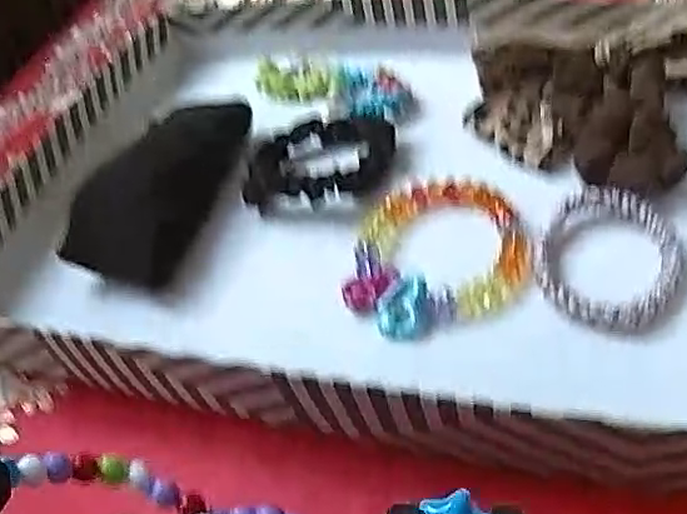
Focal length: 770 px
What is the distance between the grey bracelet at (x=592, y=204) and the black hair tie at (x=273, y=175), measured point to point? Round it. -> 13 centimetres.
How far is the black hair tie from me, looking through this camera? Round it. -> 32 centimetres.
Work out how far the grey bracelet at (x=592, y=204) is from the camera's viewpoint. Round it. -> 28 centimetres.
